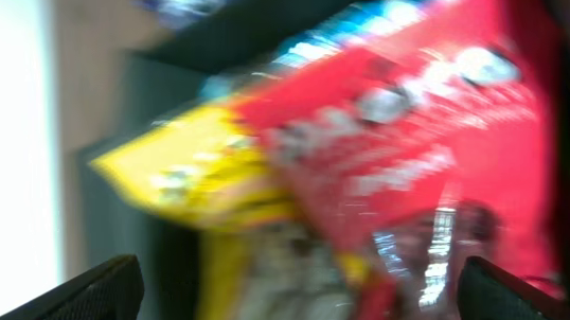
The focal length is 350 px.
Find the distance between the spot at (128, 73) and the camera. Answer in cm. 18.9 cm
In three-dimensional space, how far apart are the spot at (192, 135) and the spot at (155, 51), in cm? 6.7 cm
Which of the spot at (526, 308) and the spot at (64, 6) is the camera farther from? the spot at (64, 6)
